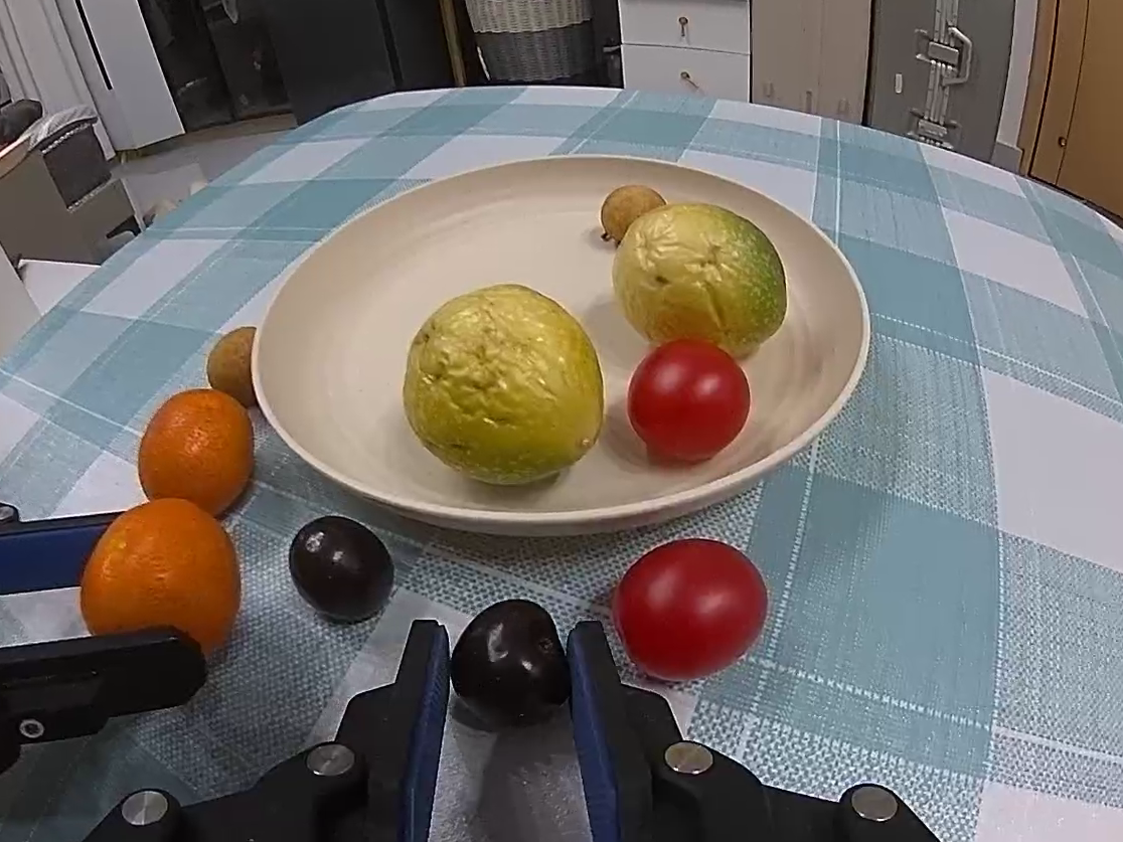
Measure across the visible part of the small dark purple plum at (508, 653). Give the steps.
Real span ≈ 2.7 cm
Edges: (505, 601), (513, 727)
Span in the image = sqrt((513 - 505)^2 + (727 - 601)^2) = 126 px
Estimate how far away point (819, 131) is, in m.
0.348
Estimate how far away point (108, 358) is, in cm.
27.7
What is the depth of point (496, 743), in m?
0.134
